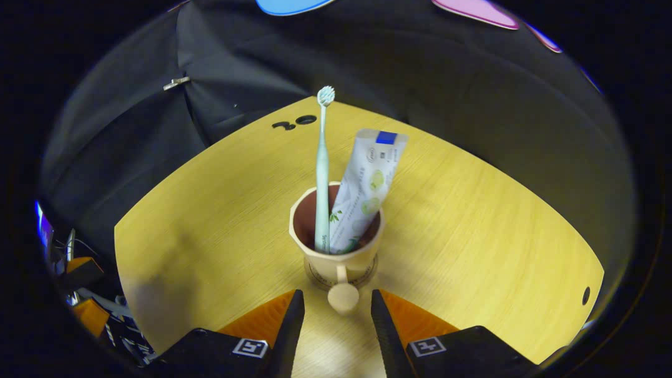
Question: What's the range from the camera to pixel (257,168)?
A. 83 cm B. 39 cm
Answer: B. 39 cm

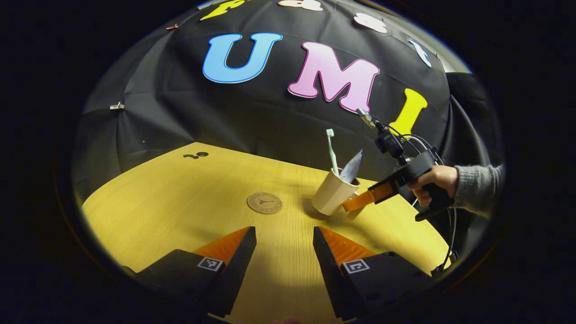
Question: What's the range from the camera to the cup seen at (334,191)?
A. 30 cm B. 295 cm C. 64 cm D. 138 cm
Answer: A. 30 cm

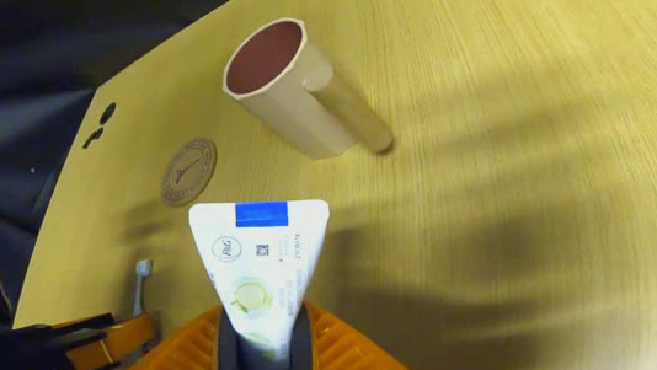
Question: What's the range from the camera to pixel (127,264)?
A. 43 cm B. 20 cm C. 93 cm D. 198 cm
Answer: A. 43 cm

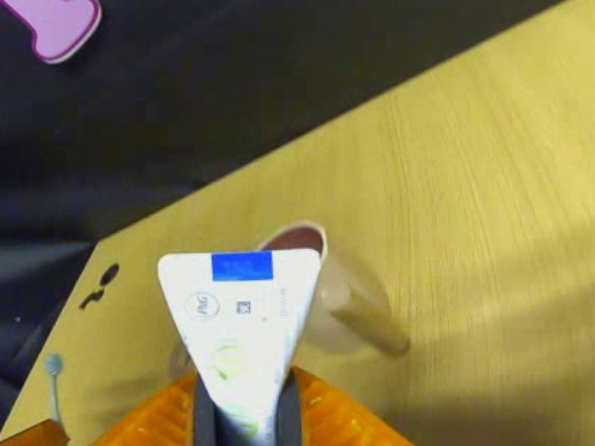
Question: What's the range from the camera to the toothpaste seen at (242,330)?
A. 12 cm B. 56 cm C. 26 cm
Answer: A. 12 cm

